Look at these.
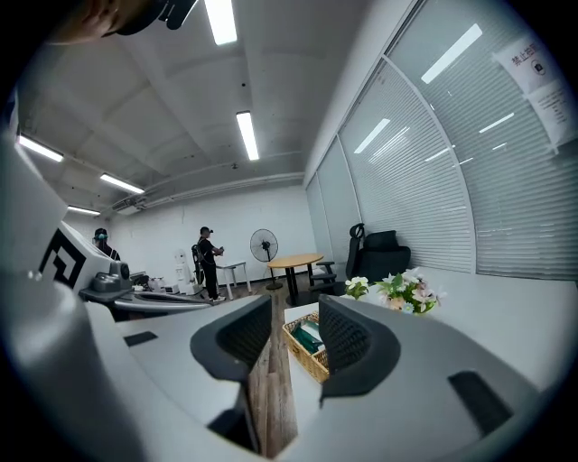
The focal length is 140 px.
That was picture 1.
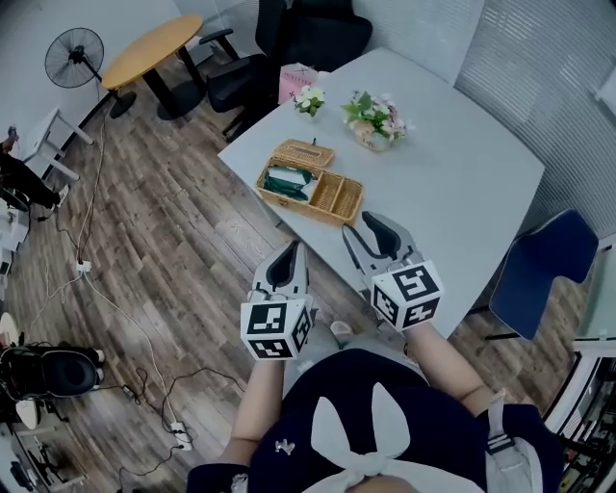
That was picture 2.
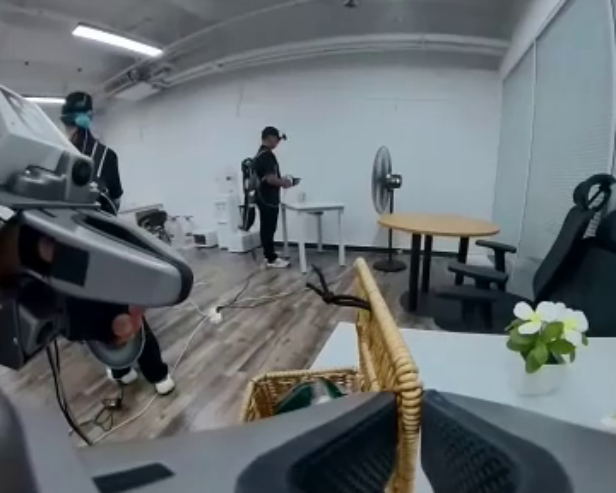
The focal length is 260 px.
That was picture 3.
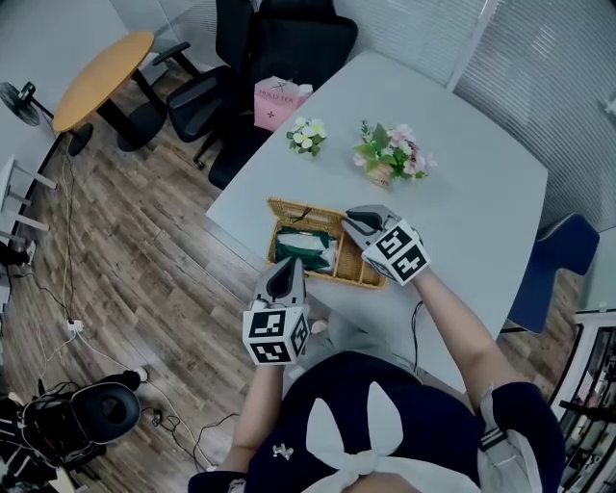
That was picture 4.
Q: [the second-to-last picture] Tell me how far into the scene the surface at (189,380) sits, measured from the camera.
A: 1.50 meters
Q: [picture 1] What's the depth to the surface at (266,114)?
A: 2.38 meters
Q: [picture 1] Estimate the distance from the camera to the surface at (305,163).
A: 3.34 meters
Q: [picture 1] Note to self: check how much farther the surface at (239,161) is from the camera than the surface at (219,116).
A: 1.02 meters
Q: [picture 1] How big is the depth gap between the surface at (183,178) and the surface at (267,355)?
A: 2.27 meters
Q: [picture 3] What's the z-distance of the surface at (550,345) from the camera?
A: 0.20 meters
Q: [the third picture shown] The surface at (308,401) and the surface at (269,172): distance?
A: 3.02 meters
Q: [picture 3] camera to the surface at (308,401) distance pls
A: 0.27 meters
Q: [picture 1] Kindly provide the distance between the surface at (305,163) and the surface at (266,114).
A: 1.51 meters
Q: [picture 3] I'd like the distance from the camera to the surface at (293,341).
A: 1.82 meters
